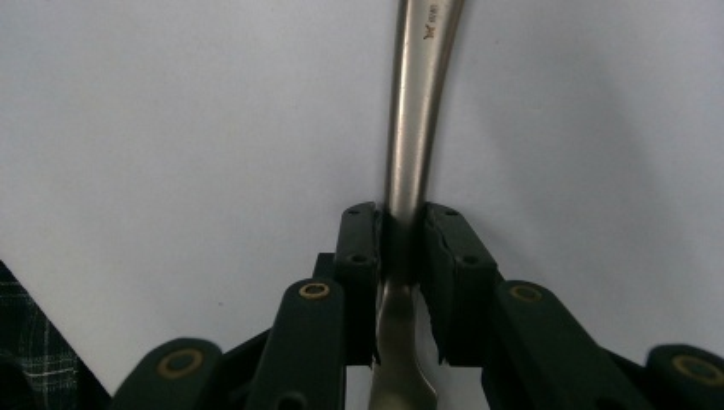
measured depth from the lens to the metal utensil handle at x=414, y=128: 8.7 cm
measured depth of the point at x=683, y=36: 9.1 cm
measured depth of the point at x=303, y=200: 10.3 cm
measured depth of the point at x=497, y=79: 9.5 cm
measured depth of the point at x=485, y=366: 7.3 cm
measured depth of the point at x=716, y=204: 9.9 cm
